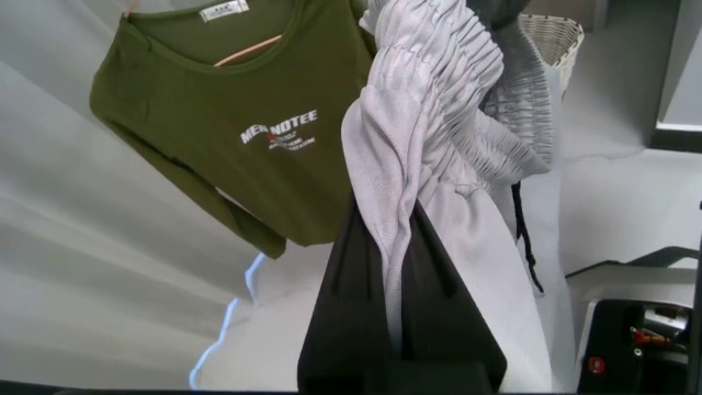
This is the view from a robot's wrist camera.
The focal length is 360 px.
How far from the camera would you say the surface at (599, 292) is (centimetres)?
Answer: 73.2 cm
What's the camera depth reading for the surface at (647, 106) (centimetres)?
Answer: 117.3 cm
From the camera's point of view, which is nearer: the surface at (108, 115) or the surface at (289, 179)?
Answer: the surface at (108, 115)
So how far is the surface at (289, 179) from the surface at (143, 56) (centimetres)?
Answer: 31.9 cm
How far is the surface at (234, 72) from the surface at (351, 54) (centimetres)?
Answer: 17.5 cm
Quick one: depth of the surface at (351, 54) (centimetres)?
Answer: 53.0 cm
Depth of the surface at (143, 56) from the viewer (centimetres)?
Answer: 47.0 cm
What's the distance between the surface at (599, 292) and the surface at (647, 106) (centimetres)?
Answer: 81.8 cm
